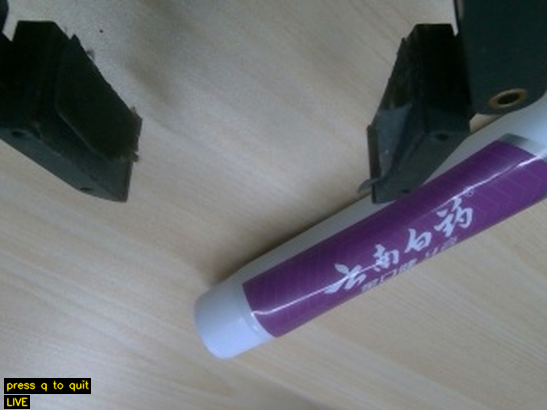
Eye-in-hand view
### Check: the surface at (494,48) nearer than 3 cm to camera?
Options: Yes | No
No

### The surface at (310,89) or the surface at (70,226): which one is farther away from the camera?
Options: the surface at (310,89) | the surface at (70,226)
the surface at (70,226)

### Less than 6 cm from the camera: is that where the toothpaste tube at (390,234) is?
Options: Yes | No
No

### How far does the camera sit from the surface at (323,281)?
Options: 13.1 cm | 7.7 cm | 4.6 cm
13.1 cm

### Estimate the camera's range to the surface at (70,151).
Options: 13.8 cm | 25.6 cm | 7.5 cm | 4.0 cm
7.5 cm

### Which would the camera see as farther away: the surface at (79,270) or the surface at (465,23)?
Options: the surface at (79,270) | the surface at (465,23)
the surface at (79,270)

